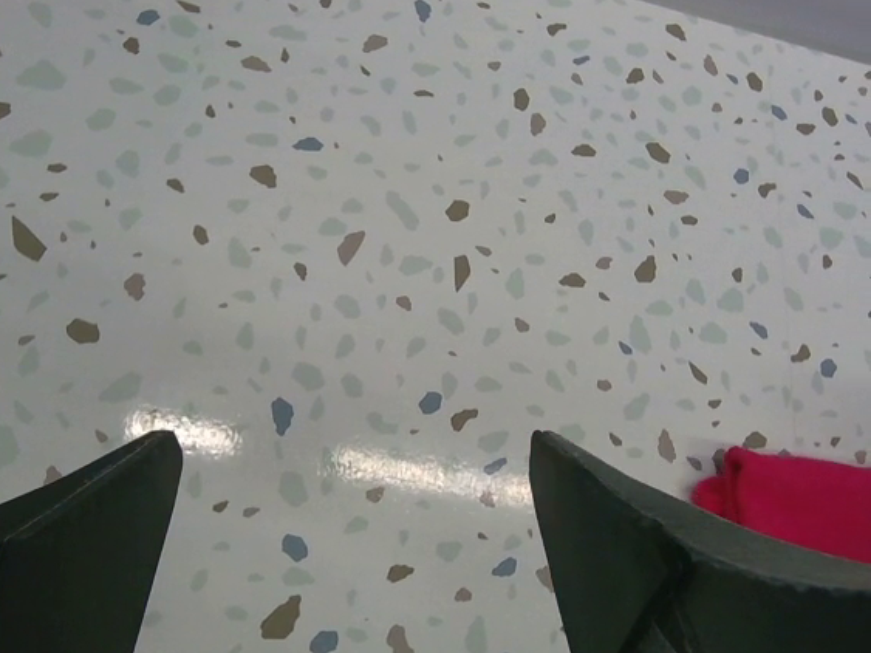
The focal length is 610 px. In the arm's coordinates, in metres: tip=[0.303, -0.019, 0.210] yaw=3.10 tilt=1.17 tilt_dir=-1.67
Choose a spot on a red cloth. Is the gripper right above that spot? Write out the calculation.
Red cloth: at (803, 502)
Spot straight below the gripper: (314, 503)
Error right in the picture ≈ 0.292 m
Error up in the picture ≈ 0.002 m
Picture right, in the arm's axes = (cos(yaw), sin(yaw)) = (cos(3.10), sin(3.10)) = (-0.999, 0.042)
Picture up, in the arm's axes = (-sin(yaw), cos(yaw)) = (-0.042, -0.999)
Move = error right * picture right + error up * picture up = 0.292 * (-0.999, 0.042) + 0.002 * (-0.042, -0.999) = (-0.292, 0.010) m
Goal = tip + move = (0.303, -0.019) + (-0.292, 0.010) = (0.011, -0.009) m
Distance to move = sqrt((-0.292)^2 + 0.010^2) = 0.292 m
Lined up (within 0.02 m)? 0.292 >= 0.02, so no
